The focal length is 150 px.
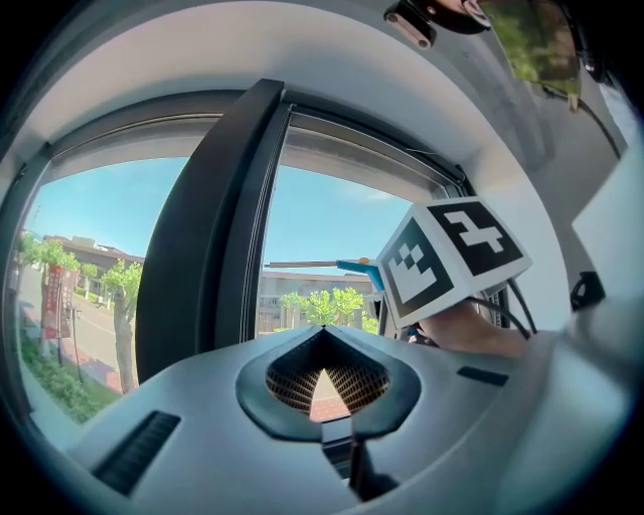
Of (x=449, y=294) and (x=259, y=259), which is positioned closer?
(x=449, y=294)

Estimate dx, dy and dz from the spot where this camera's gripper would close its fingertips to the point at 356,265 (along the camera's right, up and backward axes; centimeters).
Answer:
(4.7, 3.4, -13.9)

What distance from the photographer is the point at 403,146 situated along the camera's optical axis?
1.384ft

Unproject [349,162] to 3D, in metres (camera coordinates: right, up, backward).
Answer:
(0.105, 0.364, -0.551)

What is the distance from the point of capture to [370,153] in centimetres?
51.6

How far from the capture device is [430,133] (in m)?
0.436

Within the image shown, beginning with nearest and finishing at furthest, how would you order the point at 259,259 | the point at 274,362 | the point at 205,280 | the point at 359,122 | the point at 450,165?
the point at 274,362 < the point at 205,280 < the point at 259,259 < the point at 359,122 < the point at 450,165

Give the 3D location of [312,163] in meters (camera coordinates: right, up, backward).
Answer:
(-0.040, 0.330, -0.509)

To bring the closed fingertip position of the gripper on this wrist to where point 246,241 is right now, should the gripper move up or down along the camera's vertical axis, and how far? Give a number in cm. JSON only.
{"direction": "up", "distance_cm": 6.8}

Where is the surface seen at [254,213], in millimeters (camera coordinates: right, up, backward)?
(-96, 55, -195)

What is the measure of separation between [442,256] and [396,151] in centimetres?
55.5

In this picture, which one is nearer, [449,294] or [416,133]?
[449,294]

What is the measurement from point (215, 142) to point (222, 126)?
4.7 cm

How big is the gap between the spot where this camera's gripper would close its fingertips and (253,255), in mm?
136

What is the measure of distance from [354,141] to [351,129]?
112 millimetres

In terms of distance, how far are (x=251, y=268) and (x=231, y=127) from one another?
24.1cm

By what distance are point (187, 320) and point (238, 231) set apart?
120 mm

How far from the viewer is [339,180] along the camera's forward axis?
541 millimetres

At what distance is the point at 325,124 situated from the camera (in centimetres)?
39.4

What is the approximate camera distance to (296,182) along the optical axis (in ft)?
1.603

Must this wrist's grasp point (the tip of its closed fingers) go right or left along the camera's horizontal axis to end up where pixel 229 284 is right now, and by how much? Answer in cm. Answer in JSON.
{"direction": "left", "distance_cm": 11.9}

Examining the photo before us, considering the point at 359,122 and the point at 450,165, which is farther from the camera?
the point at 450,165

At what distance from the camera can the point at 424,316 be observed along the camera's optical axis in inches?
3.04

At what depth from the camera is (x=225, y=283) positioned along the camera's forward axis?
16.1 centimetres

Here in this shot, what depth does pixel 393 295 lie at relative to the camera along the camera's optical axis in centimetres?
10.6

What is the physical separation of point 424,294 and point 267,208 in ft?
0.729

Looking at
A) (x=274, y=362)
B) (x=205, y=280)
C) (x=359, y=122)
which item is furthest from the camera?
(x=359, y=122)
